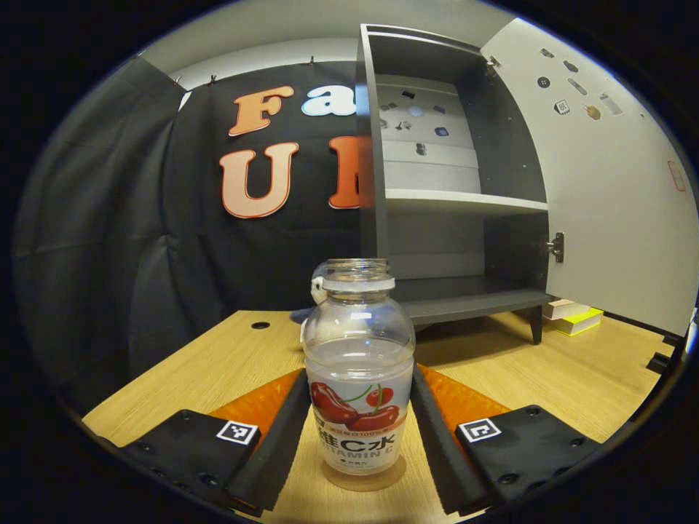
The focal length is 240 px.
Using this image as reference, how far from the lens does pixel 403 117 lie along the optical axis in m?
0.23

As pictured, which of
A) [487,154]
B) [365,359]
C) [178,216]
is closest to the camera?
[365,359]

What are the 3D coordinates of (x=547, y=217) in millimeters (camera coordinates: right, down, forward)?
(157, -42, 135)

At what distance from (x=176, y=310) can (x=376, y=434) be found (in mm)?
350

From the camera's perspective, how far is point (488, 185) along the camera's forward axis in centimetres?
22.1

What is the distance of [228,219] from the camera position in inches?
12.26

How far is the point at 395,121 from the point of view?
23.4 cm

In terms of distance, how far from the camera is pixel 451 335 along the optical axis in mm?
202

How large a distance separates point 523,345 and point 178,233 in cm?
46.6

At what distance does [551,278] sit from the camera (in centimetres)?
13.3

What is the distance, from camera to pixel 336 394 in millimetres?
85

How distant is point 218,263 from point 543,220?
1.339 feet

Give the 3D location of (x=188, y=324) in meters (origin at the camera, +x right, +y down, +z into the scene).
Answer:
(-0.260, 0.111, 0.299)

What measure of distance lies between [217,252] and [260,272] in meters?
0.08

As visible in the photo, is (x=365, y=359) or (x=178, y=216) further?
(x=178, y=216)

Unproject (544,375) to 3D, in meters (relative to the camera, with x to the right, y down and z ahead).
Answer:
(0.141, 0.095, 0.106)

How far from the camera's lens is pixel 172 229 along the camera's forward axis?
0.941ft

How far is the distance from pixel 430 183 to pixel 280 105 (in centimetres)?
29.6

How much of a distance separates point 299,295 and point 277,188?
0.17m

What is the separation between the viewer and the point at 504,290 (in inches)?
6.69

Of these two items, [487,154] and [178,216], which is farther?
[178,216]

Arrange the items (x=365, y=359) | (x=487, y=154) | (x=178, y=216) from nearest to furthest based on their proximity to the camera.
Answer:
(x=365, y=359) → (x=487, y=154) → (x=178, y=216)

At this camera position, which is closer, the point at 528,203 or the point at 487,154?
the point at 528,203
